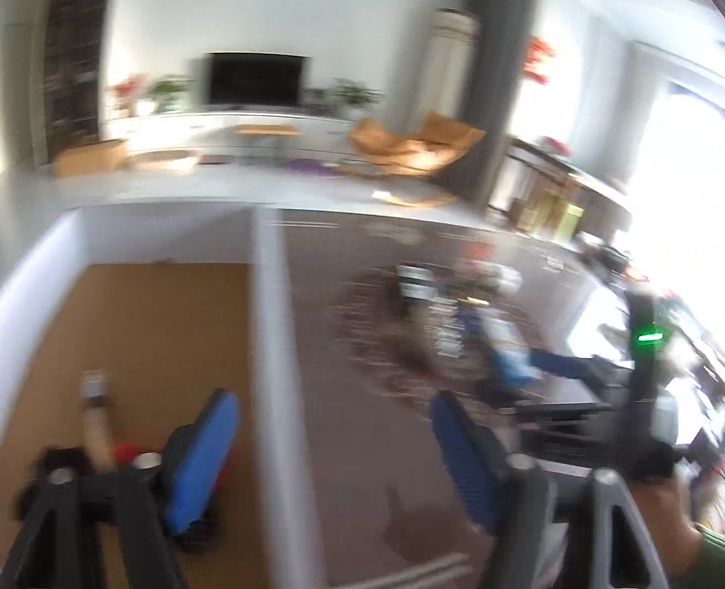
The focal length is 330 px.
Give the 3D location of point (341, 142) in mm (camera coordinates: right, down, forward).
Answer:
(-165, -1345, 2694)

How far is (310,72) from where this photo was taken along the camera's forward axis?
7.822 ft

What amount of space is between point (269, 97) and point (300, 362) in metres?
2.796

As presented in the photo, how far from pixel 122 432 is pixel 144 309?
16.2 centimetres

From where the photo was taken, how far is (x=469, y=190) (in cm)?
270.8

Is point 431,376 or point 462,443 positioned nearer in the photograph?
point 462,443

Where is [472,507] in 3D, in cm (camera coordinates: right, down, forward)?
(3.3, 6.0, 7.6)

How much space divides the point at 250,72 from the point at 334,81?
2.460 feet

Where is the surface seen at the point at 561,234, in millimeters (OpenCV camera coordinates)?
(1501, -464, 2120)

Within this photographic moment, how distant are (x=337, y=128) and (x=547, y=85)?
1.924 metres

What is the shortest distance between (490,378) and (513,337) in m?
0.076

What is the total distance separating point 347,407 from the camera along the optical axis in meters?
0.308

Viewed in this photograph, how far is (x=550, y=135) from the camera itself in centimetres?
235.8

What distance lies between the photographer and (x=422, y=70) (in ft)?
8.553

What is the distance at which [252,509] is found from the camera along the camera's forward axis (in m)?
0.200

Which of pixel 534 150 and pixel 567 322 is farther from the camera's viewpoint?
pixel 534 150

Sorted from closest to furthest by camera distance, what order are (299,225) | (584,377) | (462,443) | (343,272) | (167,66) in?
(462,443) < (584,377) < (343,272) < (299,225) < (167,66)

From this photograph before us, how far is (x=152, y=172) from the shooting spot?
199.3 cm

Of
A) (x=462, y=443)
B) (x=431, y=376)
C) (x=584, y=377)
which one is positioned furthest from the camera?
(x=431, y=376)

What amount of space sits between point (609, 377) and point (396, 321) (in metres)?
0.273

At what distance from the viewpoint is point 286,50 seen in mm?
2206

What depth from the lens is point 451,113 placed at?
100.56 inches

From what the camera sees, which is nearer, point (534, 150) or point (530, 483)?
point (530, 483)
